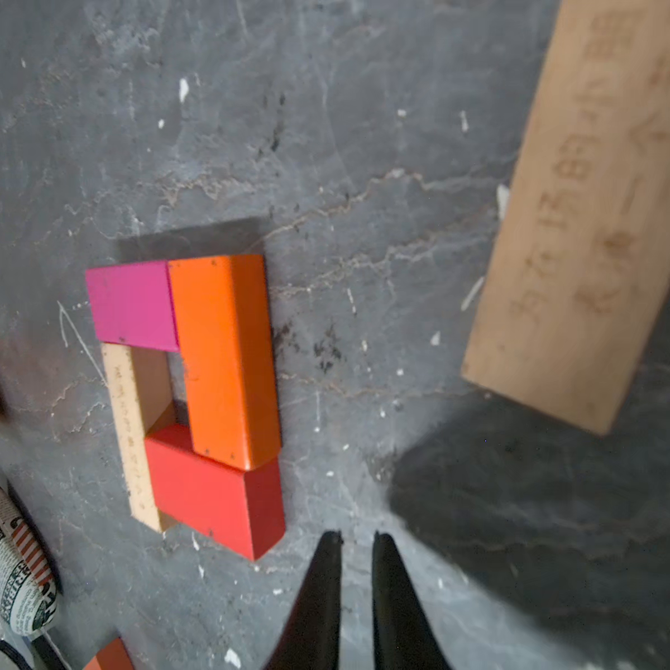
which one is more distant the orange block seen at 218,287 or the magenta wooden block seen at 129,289 The magenta wooden block
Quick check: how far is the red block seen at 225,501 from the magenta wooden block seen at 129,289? Roughly 7.7 cm
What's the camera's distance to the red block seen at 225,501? Roughly 12.3 cm
